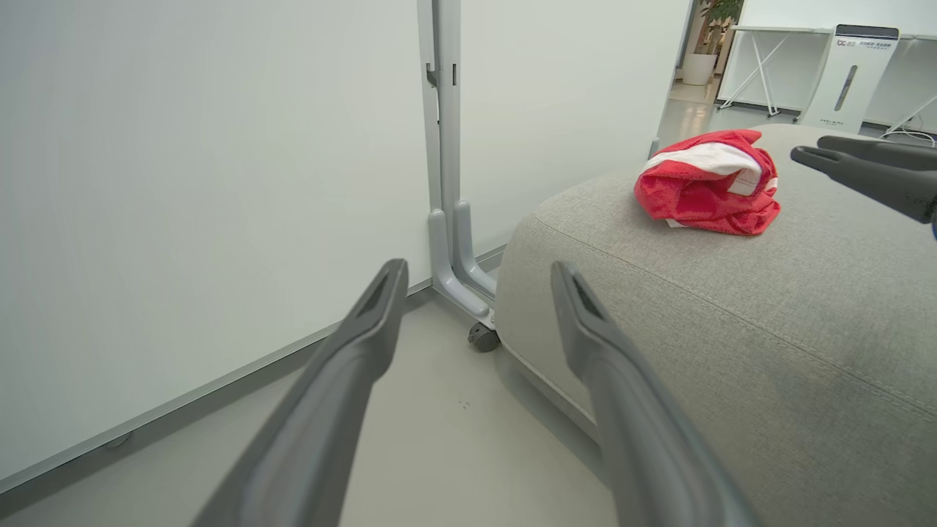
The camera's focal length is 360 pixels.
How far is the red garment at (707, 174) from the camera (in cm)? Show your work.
Physical size ≈ 10.3 cm
Opposite edges: (707, 133), (707, 230)
Apparent size = 230 − 133 = 97 px
Depth = focal length × physical size / apparent size = 360 × 10.3 / 97 = 38.2 cm
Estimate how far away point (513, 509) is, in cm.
47.0
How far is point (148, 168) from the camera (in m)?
0.399
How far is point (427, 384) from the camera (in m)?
0.639
